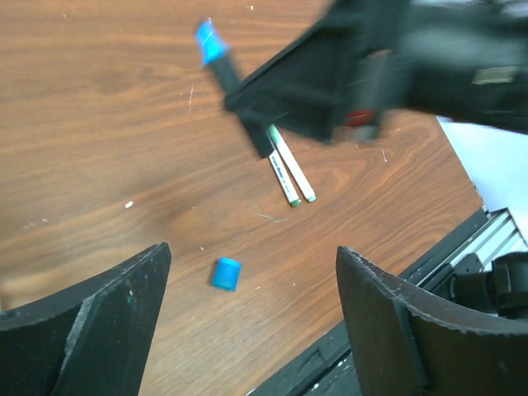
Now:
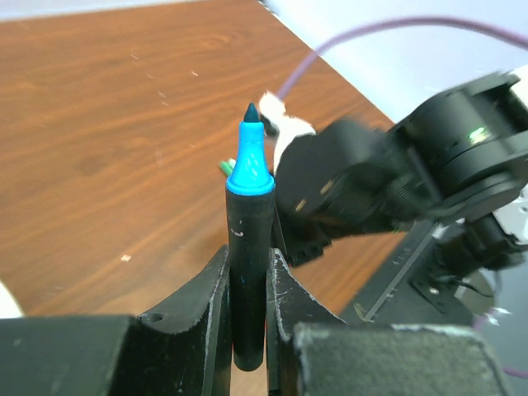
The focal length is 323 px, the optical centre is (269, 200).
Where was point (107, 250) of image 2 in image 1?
[109, 189]
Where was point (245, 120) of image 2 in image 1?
moved
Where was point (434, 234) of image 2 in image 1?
[451, 262]
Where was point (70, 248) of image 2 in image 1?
[67, 176]
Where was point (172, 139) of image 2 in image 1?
[211, 78]
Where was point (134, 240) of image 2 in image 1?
[143, 186]
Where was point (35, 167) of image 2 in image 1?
[44, 64]
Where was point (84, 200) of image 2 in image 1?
[95, 122]
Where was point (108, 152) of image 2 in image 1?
[134, 72]
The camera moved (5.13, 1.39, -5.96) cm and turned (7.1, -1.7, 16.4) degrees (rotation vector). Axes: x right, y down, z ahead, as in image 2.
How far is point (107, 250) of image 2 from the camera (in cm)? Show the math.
Same point in image 1: (109, 189)
Lens distortion: small
Without the rotation = (109, 189) rotated by (-7.1, 1.7, -16.4) degrees = (128, 273)
Shift in y = 273 - 250 = 23 px
Pixels from centre = 273 - 200 = 73 px
Depth = (focal length · move down - pixels from centre · move ahead) / shift = (323 · 1.39 - 73 · (-5.96)) / 23 = (448.97 - (-435.08)) / 23 = 884.05 / 23 = 38.4 cm
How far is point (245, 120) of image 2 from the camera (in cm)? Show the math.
Same point in image 1: it moved, so can't triangulate
Depth ≈ 10.1 cm
